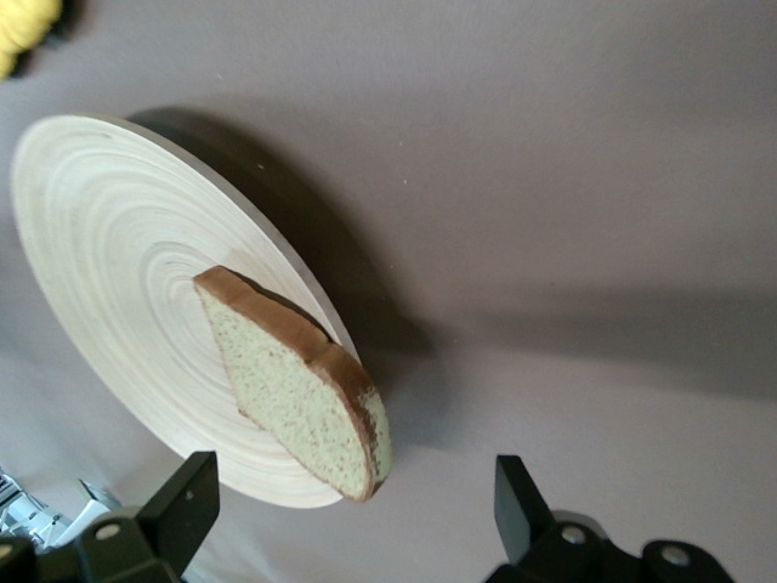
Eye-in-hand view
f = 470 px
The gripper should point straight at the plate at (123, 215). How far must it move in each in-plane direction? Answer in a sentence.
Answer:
To aim the arm at the plate, jog it 15.7 cm to the left and 9.3 cm up.
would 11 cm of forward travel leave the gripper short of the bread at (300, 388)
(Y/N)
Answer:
N
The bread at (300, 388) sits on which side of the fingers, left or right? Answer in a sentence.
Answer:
Compared with the jaws, the bread at (300, 388) is off to the left.
